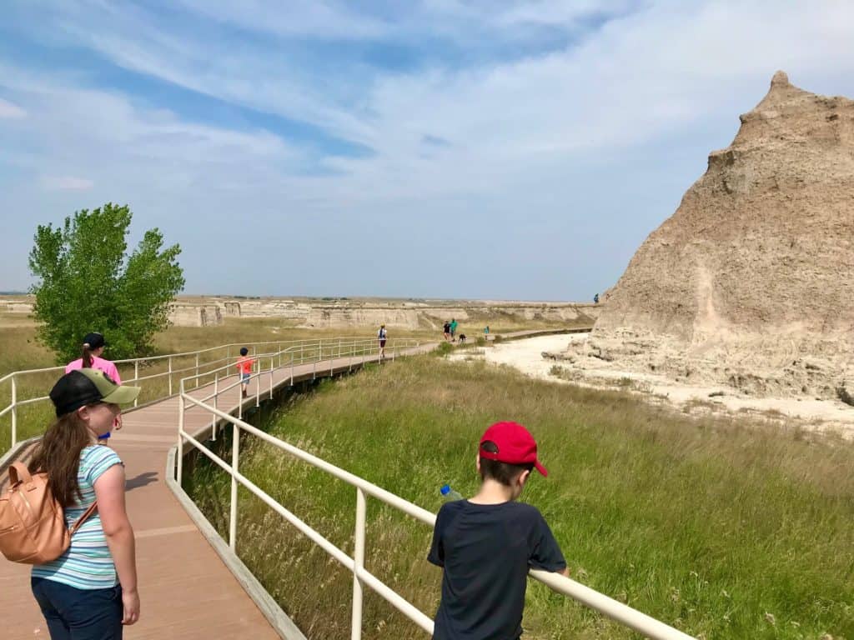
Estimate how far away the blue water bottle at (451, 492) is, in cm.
259.0
